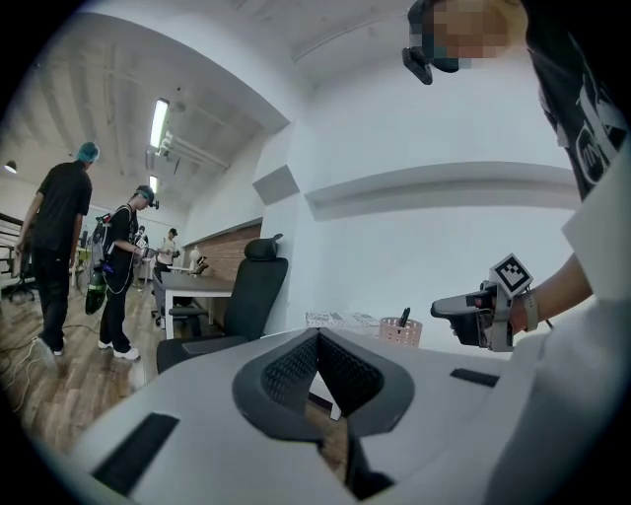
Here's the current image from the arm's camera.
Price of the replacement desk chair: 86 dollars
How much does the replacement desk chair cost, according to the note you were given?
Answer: 86 dollars
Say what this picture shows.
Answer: It shows a wide-angle view of a white-walled workspace with a person wearing a marker device on their wrist, a small pink basket, a black office chair and several people in the background.
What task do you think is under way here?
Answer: Someone wearing a wrist-mounted device seems to be recording hand movements at a table, though the exact task isn't clear.
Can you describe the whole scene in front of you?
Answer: I'm looking across a pale surface in a bright room with white walls, where a pink basket with a dark item in it sits near the far edge. A person on the right reaches in wearing a wrist device with a black-and-white square marker, and their face is blurred out. On the left, several people in dark clothes stand on a wood-look floor near a desk and a black office chair.
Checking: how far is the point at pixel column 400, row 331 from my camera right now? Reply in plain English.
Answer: The picture puts the point at pixel column 400, row 331 at a depth of 23.7 cm.
